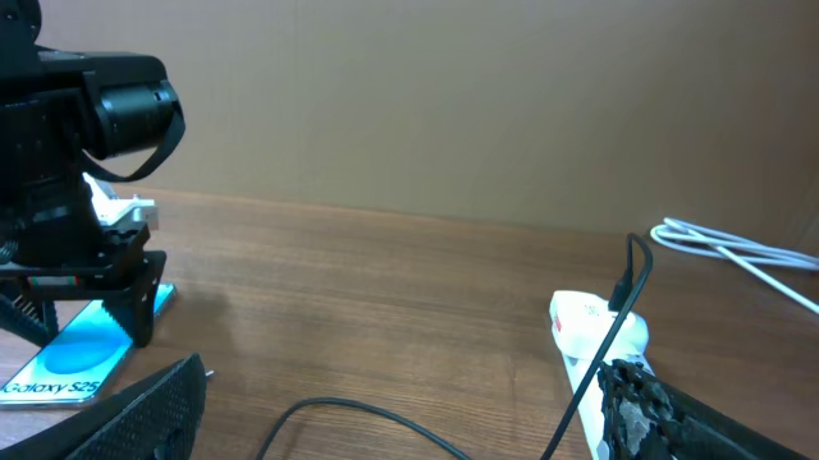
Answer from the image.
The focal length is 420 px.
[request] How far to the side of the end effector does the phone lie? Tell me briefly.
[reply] Best guess: 25.4 centimetres to the left.
